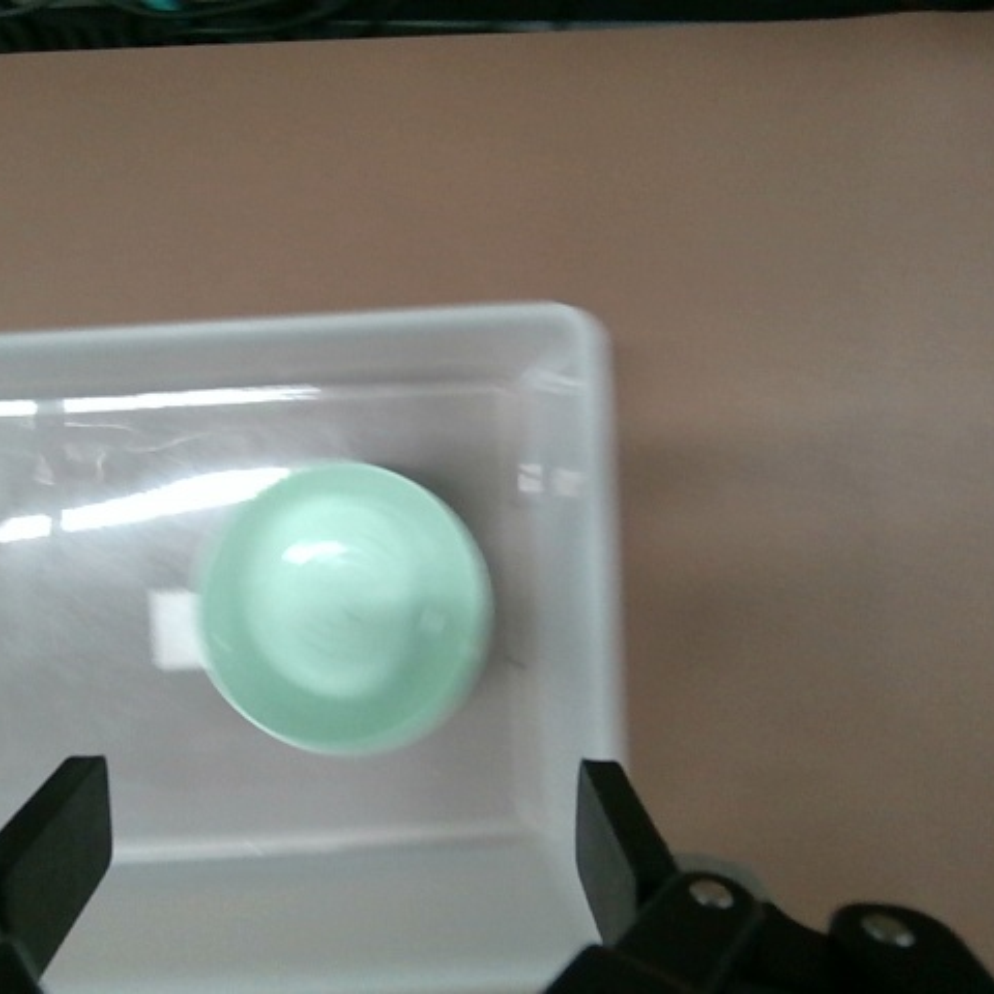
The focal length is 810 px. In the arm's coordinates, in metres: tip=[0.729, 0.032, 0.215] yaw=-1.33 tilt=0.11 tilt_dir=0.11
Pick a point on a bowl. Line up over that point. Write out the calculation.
Bowl: pixel (342, 605)
Going straight down, the gripper lands at: (366, 648)
Gap right in the image ≈ -0.011 m
Gap up in the image ≈ 0.020 m
Image right, in the arm's axes = (cos(yaw), sin(yaw)) = (cos(-1.33), sin(-1.33)) = (0.238, -0.971)
Image up, in the arm's axes = (-sin(yaw), cos(yaw)) = (0.971, 0.238)
Move = gap right * image right + gap up * image up = -0.011 * (0.238, -0.971) + 0.020 * (0.971, 0.238) = (0.017, 0.015) m
New position = tip + move = (0.729, 0.032) + (0.017, 0.015) = (0.746, 0.047) m
Length of the move = sqrt(0.017^2 + 0.015^2) = 0.023 m
Already lined up (within 0.02 m)? 0.023 >= 0.02, so no
